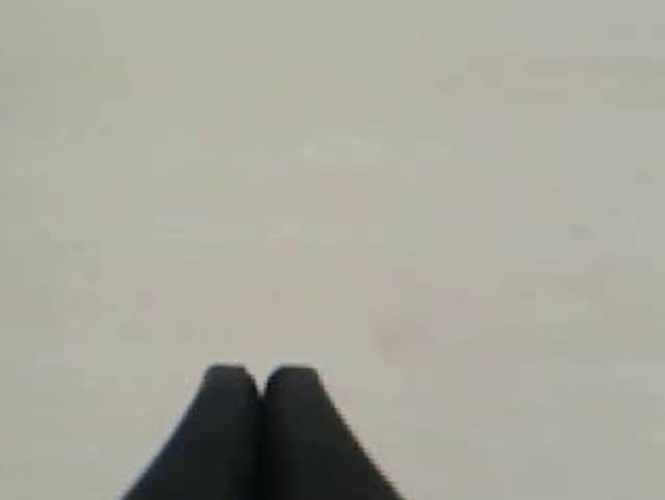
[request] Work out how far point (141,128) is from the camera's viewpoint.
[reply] About 485 millimeters.
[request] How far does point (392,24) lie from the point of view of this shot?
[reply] I'd estimate 586 millimeters.
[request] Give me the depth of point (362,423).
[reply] Estimated at 348 millimeters.
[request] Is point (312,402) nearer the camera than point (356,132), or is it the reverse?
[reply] Point (312,402) is closer to the camera.
